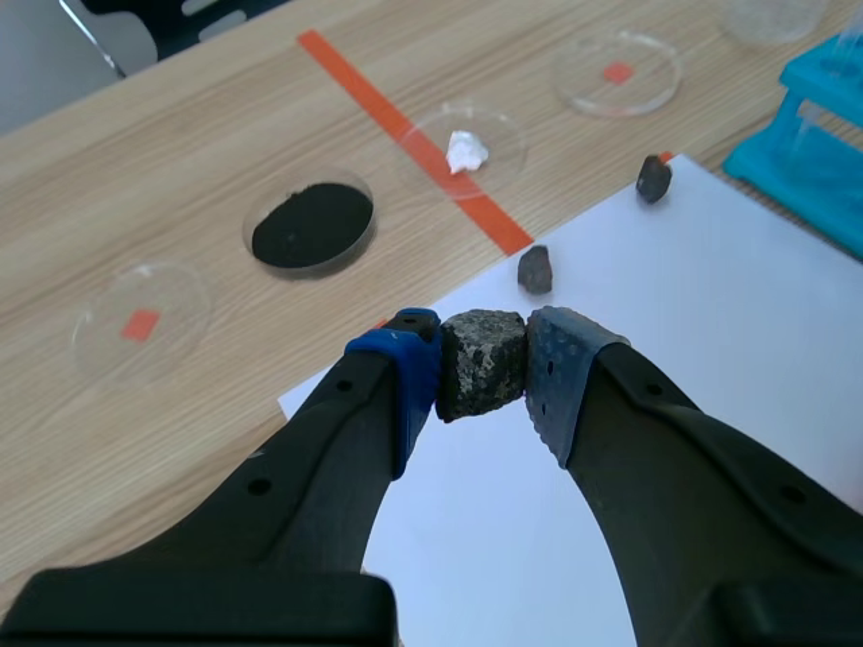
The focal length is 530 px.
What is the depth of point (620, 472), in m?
0.105
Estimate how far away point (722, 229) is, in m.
0.312
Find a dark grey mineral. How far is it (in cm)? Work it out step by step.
Position in the image: (483, 367)
Edge pixels: (482, 310), (482, 413)
Size in the image = 413 - 310 = 103 px
True size ≈ 2.8 cm
Depth = focal length × true size / size in the image = 530 × 2.8 / 103 = 14.4 cm
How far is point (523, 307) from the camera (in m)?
0.302
